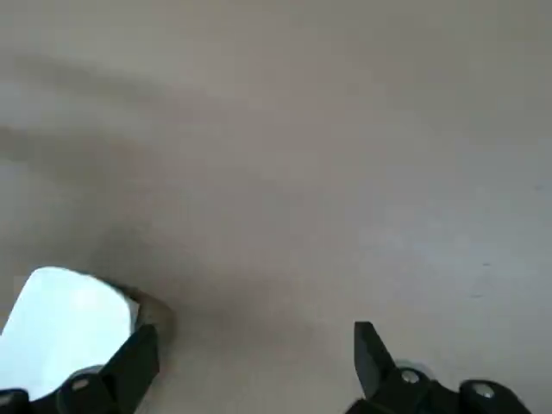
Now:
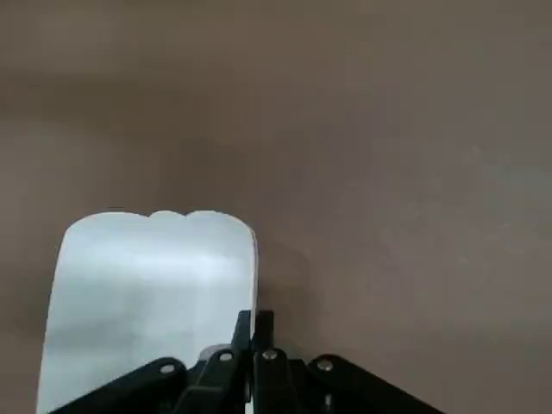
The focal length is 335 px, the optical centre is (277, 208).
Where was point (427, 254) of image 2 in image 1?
[256, 307]
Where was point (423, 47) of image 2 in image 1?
[285, 175]
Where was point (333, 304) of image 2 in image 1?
[197, 326]
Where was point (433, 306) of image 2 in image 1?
[252, 338]
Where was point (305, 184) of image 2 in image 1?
[196, 251]
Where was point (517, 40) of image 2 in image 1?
[341, 181]
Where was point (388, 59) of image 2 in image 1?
[262, 180]
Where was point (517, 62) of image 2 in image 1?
[337, 196]
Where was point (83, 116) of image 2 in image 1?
[74, 181]
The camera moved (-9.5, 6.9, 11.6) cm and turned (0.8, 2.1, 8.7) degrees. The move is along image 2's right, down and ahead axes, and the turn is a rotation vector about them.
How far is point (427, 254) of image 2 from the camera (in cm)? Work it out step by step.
Match in image 1: (256, 307)
Lens distortion: small
Without the rotation = (256, 307) rotated by (-0.8, -2.1, -8.7) degrees = (259, 315)
Parallax in x = 259 - 427 = -168 px
Pixels from centre = 259 - 277 = -18 px
Depth = (focal length * move right - pixels from centre * move ahead) / parallax = (335 * (-9.5) - (-18) * 11.6) / (-168) = (-3182.5 - (-208.8)) / (-168) = -2973.7 / (-168) = 17.7 cm
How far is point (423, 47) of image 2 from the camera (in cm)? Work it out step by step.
Match in image 1: (285, 175)
Lens distortion: small
Without the rotation = (285, 175) rotated by (-0.8, -2.1, -8.7) degrees = (268, 180)
Parallax in x = 268 - 423 = -155 px
Pixels from centre = 268 - 277 = -9 px
Depth = (focal length * move right - pixels from centre * move ahead) / parallax = (335 * (-9.5) - (-9) * 11.6) / (-155) = (-3182.5 - (-104.4)) / (-155) = -3078.1 / (-155) = 19.9 cm
